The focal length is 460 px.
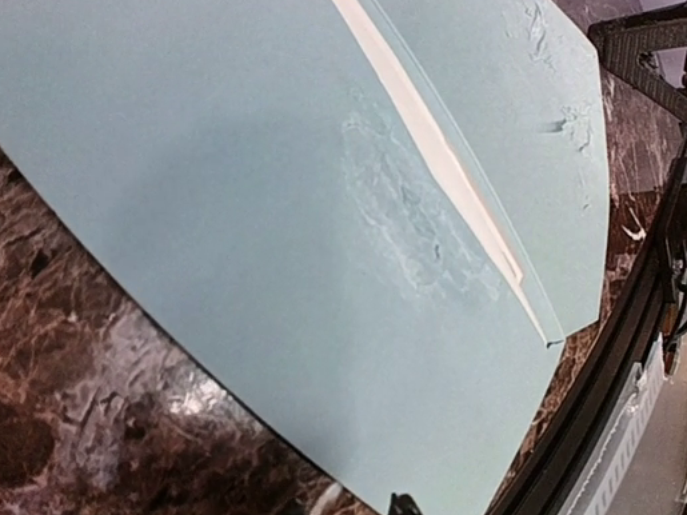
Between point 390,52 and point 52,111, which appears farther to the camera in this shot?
point 390,52

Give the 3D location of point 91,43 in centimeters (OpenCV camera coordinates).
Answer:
(-5.2, -4.5, 7.8)

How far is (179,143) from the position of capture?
90mm

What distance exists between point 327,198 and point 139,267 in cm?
4.9

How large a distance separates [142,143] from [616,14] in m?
0.394

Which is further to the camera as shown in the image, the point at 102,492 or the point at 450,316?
the point at 450,316

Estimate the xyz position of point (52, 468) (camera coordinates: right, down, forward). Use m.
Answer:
(-0.057, 0.041, 0.070)

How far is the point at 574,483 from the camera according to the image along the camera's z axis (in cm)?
19.8

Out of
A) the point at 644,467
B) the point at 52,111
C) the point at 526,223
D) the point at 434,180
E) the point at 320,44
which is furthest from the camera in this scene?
the point at 644,467

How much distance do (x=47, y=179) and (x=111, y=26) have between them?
3.6 centimetres

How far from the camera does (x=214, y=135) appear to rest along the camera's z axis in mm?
95

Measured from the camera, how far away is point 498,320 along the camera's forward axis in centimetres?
15.6

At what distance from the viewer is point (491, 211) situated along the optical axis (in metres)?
0.156

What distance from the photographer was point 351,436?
0.374 feet

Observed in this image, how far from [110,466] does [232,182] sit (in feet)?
0.216

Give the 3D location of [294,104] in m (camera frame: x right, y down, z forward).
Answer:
(-0.012, -0.037, 0.108)

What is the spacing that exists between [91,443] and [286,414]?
0.148 ft

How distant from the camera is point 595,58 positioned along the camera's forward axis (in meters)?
0.131

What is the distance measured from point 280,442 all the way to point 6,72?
0.332 ft

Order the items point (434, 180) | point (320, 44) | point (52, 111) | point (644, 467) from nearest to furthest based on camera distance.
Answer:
point (52, 111), point (320, 44), point (434, 180), point (644, 467)

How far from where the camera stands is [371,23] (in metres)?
0.126

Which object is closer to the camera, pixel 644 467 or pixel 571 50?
pixel 571 50

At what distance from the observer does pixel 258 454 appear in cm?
9.8
